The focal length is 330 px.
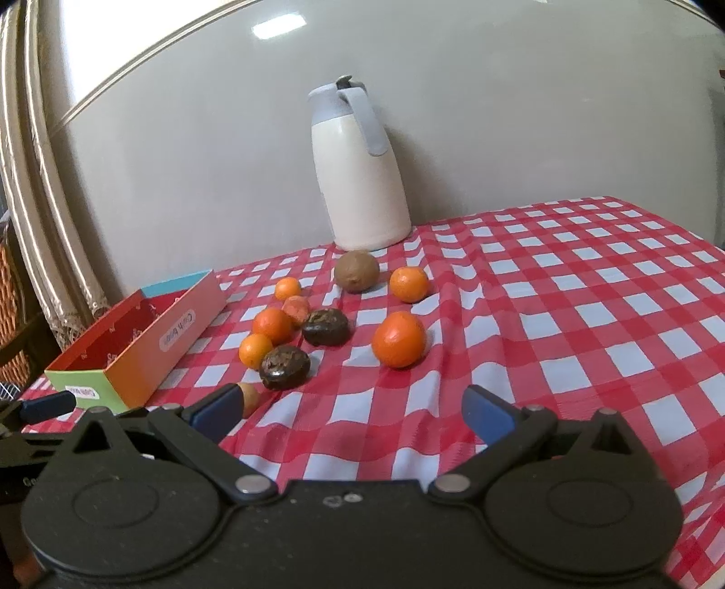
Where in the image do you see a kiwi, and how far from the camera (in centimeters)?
[357,271], 36.3 centimeters

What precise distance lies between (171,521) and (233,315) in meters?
0.40

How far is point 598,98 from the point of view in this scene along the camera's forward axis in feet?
1.41

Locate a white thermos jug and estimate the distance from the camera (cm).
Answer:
(360,168), 44.0 cm

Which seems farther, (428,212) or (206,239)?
(206,239)

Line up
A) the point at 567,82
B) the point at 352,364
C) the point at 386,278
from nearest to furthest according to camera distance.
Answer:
the point at 352,364
the point at 386,278
the point at 567,82

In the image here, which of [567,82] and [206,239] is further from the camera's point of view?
[206,239]

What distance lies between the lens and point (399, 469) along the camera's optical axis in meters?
0.16

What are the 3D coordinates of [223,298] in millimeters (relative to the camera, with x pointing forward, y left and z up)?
(445, 182, 12)

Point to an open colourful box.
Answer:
(150,358)

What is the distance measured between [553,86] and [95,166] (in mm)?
1010

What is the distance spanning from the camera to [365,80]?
0.49 meters

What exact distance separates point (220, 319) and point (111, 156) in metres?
0.56

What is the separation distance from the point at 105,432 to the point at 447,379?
196mm

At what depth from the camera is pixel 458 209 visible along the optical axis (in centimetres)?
57.8

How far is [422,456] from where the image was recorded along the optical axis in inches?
6.44

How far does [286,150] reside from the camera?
56.1 centimetres

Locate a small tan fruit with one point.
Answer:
[248,398]

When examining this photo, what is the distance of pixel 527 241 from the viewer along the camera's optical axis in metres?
0.39

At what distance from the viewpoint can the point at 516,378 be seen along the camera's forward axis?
0.20m

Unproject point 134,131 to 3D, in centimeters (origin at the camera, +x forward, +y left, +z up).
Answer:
(55.0, 48.3, 38.6)
